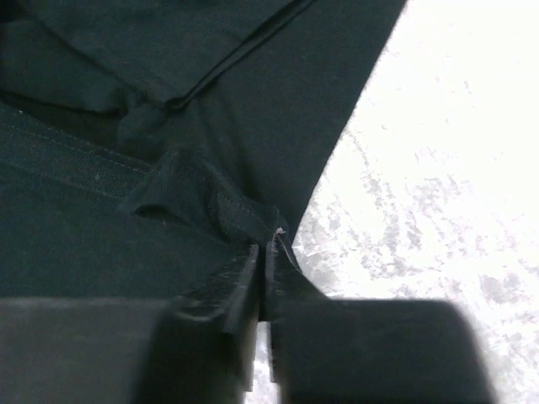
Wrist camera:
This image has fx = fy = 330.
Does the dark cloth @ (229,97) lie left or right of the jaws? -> Left.
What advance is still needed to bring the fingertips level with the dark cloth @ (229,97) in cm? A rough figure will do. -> 9 cm.
